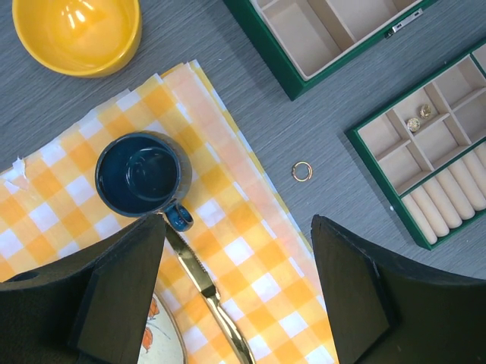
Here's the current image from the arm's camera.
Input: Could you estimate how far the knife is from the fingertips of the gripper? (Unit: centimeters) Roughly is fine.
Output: 20 cm
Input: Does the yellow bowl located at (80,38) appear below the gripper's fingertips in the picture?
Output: no
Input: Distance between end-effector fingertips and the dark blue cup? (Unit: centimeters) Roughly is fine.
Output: 20 cm
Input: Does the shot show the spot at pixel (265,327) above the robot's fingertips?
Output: no
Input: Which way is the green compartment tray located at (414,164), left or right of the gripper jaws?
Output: right
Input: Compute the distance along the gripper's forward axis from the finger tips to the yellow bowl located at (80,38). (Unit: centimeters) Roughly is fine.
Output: 23 cm
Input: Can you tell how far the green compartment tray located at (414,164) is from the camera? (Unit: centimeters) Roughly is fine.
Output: 33 cm
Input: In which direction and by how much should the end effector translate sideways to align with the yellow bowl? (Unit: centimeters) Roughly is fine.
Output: 16 cm to the left
